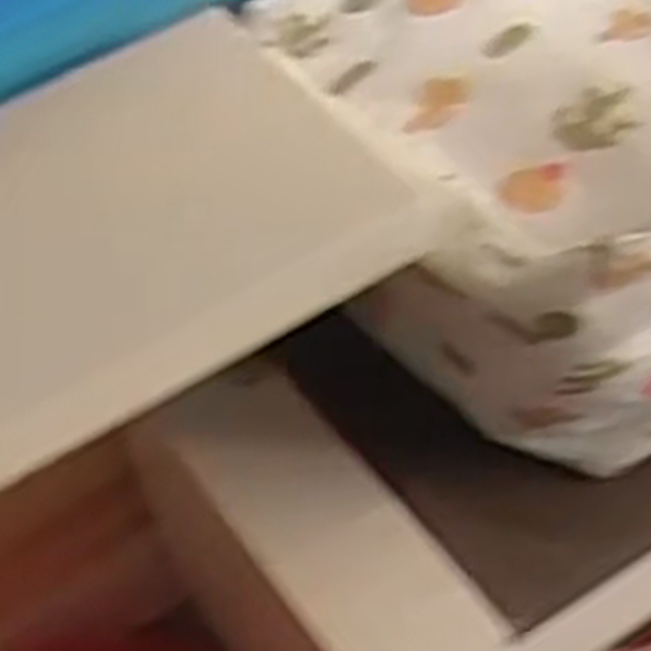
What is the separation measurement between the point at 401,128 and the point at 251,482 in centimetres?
31.4

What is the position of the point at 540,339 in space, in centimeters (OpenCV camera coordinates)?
(15.8, 1.1, 104.5)

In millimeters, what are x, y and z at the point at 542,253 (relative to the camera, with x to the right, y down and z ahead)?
(159, -52, 1045)

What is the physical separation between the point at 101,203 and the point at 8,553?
0.61 m

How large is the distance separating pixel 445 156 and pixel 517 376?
0.18 m

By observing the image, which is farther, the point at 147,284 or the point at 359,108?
the point at 359,108

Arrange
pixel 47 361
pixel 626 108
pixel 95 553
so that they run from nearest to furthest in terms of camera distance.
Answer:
pixel 47 361
pixel 626 108
pixel 95 553

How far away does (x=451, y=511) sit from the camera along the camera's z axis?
3.770 feet

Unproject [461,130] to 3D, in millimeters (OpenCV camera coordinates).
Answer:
(106, -150, 1121)

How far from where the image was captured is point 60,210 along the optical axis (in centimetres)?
106.0

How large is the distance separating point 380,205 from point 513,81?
16.4 cm

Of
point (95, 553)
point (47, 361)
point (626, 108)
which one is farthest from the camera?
point (95, 553)

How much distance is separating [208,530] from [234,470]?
0.24 metres

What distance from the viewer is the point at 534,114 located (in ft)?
3.67

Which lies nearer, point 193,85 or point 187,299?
point 187,299

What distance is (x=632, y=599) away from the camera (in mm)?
1153

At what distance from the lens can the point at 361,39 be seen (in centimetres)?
119.5

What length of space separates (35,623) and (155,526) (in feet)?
0.57

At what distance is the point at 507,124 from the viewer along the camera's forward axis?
1117mm

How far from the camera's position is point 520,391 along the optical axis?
43.02 inches

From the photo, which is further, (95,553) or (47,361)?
(95,553)

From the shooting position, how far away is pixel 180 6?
1225 mm

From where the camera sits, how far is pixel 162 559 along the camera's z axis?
1.62 metres
